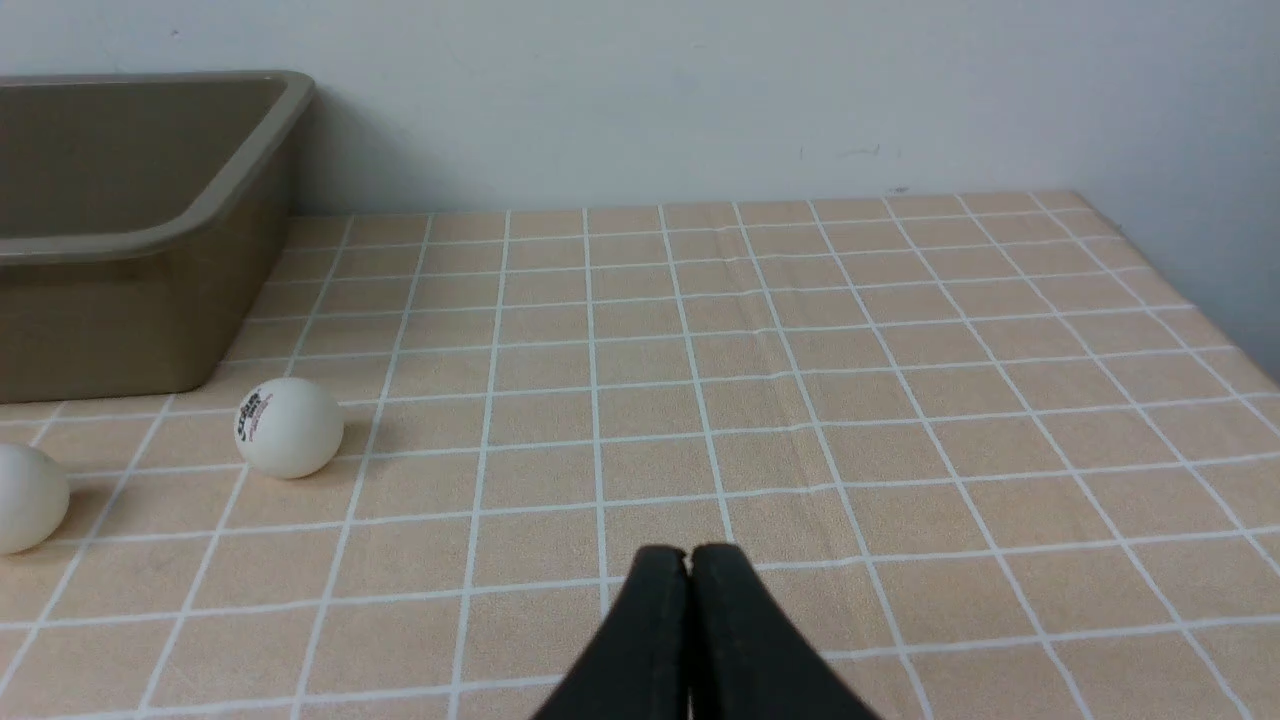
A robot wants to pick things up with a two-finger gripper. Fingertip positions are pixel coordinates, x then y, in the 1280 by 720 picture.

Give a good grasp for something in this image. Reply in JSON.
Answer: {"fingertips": [[216, 479], [376, 431]]}

